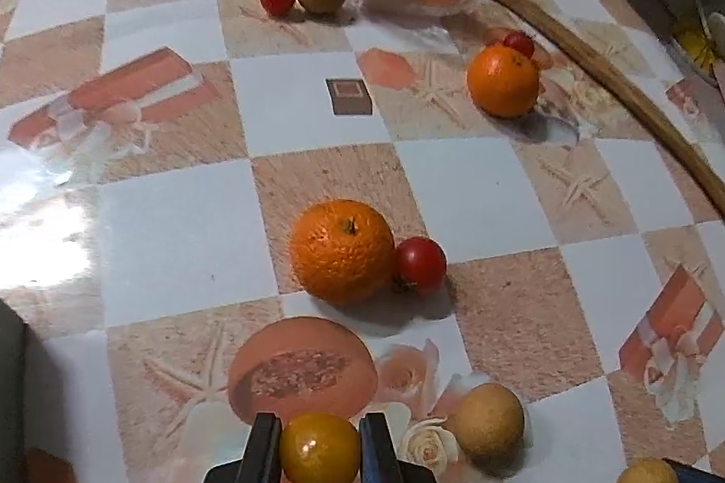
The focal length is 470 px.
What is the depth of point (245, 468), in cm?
9.3
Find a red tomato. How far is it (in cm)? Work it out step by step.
Location: (420, 258)
Edge pixels: (419, 292), (422, 236)
Size in pixels = √((422 − 419)² + (292 − 236)²) = 56 px
Actual size ≈ 2.0 cm
Distance from the camera = focal length × actual size ÷ size in pixels = 470 × 2.0 ÷ 56 = 16.8 cm
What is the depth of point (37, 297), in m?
0.158
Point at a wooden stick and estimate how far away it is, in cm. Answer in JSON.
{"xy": [572, 44], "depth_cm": 24.7}
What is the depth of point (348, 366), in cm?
16.7
